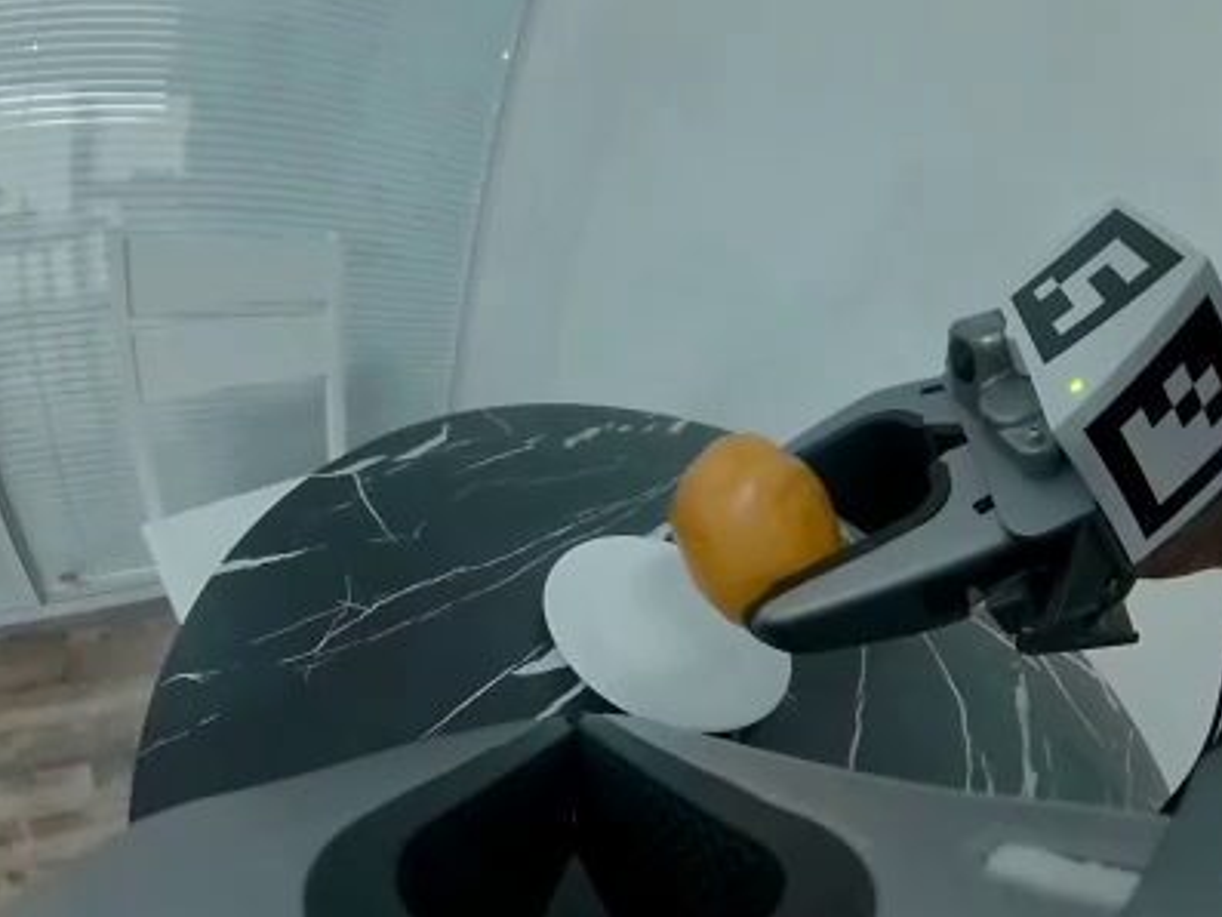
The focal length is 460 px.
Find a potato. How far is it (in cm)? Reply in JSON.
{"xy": [752, 521], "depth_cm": 16.8}
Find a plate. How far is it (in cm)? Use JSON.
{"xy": [641, 629], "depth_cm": 26.5}
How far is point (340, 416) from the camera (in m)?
0.805
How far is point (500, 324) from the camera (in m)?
1.105
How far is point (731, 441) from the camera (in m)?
0.189
